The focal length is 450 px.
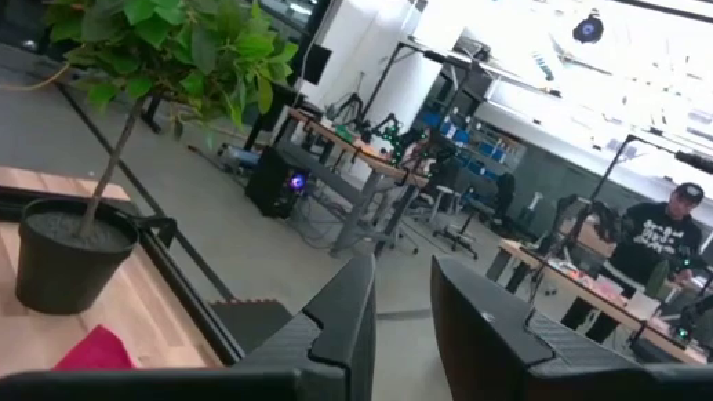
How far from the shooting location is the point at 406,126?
5.076 meters

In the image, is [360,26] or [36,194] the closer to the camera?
[36,194]

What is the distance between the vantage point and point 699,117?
4.099 metres

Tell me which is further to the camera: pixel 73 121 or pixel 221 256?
pixel 73 121

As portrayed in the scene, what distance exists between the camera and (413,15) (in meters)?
5.139

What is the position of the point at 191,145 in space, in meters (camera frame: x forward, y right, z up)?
(4.863, -1.767, 0.591)

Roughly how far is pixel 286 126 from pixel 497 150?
233.5 centimetres

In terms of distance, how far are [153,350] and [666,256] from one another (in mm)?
2964

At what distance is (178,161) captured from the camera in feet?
13.569

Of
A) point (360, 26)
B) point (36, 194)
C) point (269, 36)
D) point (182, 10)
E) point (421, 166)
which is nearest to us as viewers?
point (182, 10)

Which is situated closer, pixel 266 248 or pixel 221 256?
pixel 221 256

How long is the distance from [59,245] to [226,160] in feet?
14.543

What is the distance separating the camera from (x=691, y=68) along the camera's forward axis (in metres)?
3.949

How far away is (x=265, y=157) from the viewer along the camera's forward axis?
4.129 meters

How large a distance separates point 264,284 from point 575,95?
379.4 centimetres

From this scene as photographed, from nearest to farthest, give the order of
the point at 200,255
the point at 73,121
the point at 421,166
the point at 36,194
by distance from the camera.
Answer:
the point at 36,194 → the point at 200,255 → the point at 73,121 → the point at 421,166

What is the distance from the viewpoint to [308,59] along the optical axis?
4730mm

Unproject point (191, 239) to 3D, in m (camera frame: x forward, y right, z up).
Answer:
(2.885, -1.046, -0.244)

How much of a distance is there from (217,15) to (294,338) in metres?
0.415

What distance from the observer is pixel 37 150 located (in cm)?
290.4

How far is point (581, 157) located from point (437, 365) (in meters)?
2.951

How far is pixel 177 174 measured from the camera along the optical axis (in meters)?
3.814

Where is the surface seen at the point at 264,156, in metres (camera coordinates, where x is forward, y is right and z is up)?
(4.132, -0.838, 0.403)
